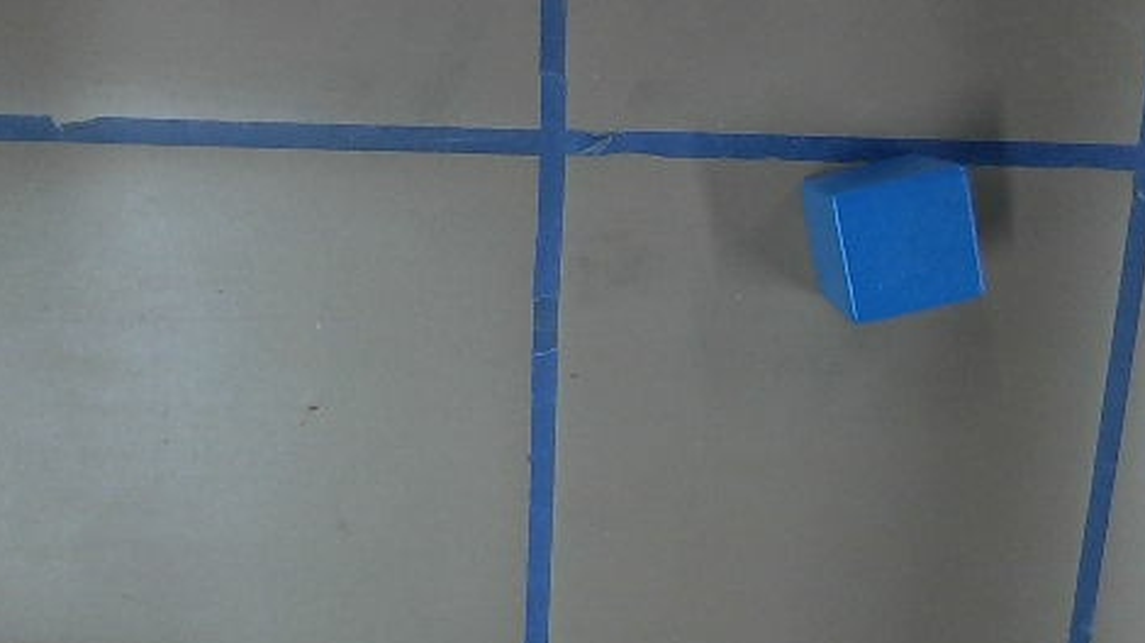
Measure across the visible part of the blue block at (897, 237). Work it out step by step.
Physical span ≈ 6.0 cm
Edges: (813, 254), (976, 222)
Span in pixels = √((976 - 813)² + (254 - 222)²) = 166 px
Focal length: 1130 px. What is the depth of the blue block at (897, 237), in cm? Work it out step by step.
Distance from the camera = focal length × physical span / span in pixels = 1130 × 6.0 / 166 = 40.8 cm
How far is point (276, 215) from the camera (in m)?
0.440
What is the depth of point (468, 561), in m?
0.475
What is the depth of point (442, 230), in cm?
44.4
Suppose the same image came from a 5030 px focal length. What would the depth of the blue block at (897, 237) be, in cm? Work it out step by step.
Distance from the camera = focal length × physical span / span in pixels = 5030 × 6.0 / 166 = 181.8 cm
